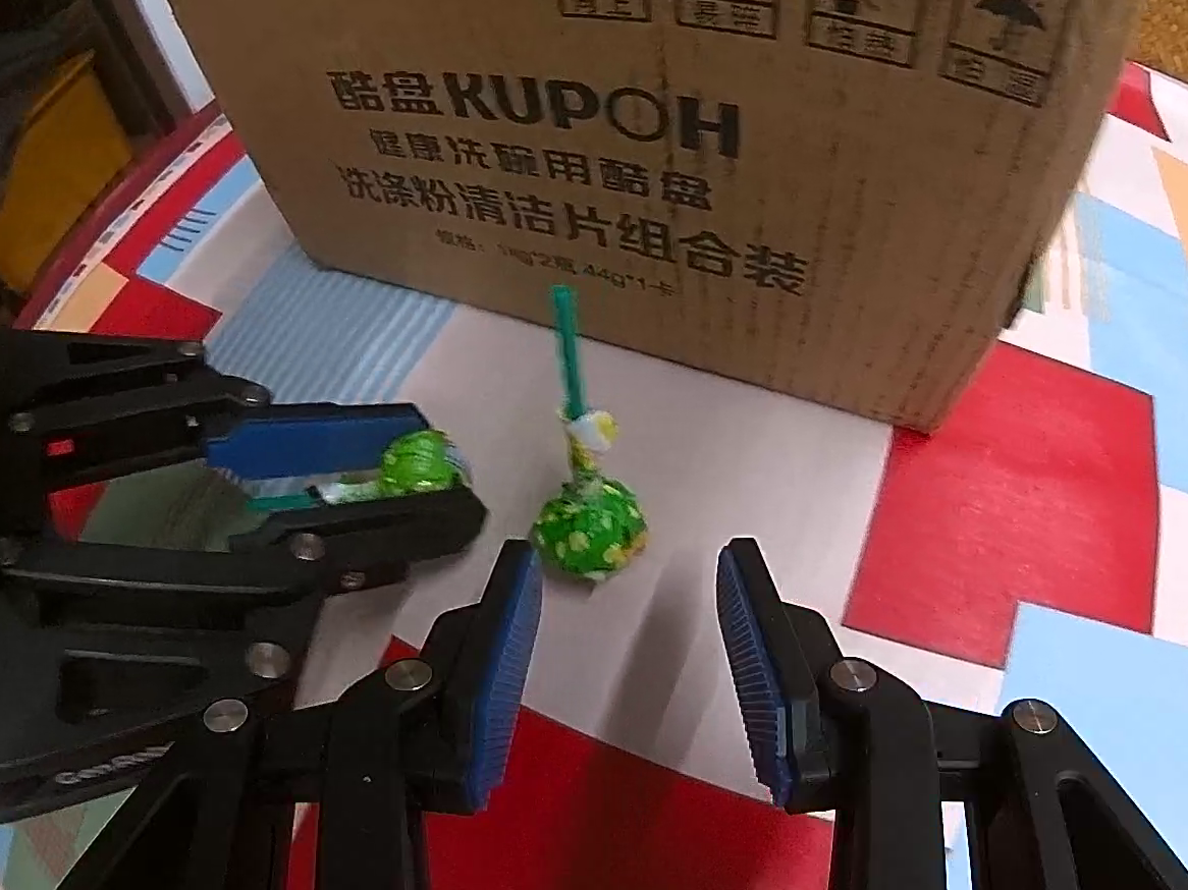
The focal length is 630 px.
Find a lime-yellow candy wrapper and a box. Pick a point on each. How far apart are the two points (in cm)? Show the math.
Lime-yellow candy wrapper: pixel (588, 530), depth ≈ 13.9 cm
Box: pixel (763, 60), depth ≈ 9.1 cm
Offset in the image plane ≈ 9.1 cm
Depth offset = 13.9 − 9.1 = 4.8 cm
Total distance = √(offset in the image plane² + depth offset²) = √(9.1² + 4.8²) = 10.3 cm
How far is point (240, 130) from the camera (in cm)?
16.2
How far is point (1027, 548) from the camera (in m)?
0.14
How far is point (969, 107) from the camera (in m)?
0.08
